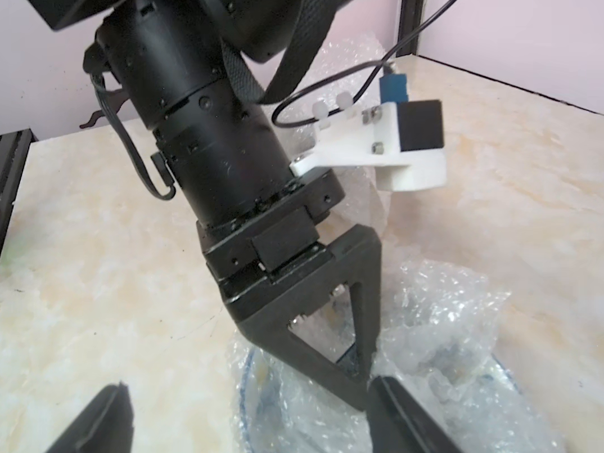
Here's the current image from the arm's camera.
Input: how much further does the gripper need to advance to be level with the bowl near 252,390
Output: ~5.5 cm
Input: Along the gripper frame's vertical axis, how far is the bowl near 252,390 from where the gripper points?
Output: down by 6.7 cm
